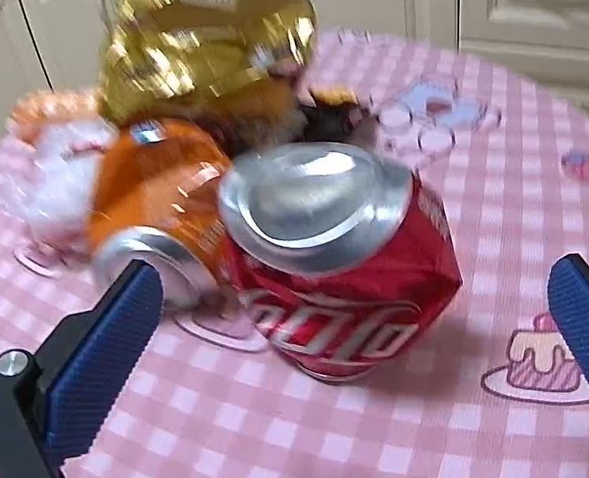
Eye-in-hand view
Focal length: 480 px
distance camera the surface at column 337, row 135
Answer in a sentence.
It's about 0.320 metres away.
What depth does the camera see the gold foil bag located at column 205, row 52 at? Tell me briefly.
Estimated at 0.240 metres.
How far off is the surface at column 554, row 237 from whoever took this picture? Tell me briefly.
0.235 metres, roughly.
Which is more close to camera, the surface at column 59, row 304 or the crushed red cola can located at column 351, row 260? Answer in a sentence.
The crushed red cola can located at column 351, row 260 is the nearer one.
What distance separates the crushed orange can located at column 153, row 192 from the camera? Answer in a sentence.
The camera is 0.238 metres from the crushed orange can located at column 153, row 192.
